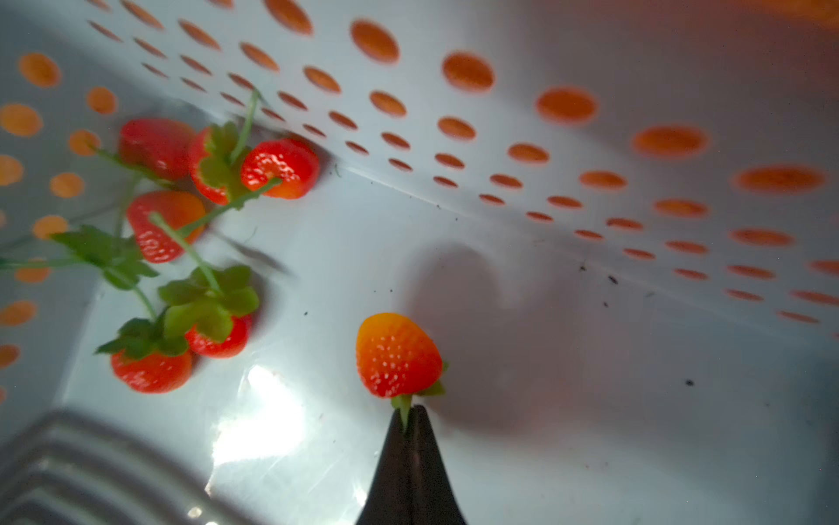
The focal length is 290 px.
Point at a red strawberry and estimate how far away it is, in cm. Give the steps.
Pixel: (286, 159)
Opposite edges: (276, 196), (285, 139)
Size in the image = √((285 - 276)² + (196 - 139)²) = 58 px
Real size ≈ 1.9 cm
Depth = focal length × real size / size in the image = 290 × 1.9 / 58 = 9.5 cm
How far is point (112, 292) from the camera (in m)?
0.122
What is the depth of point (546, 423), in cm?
10.5
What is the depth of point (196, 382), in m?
0.117
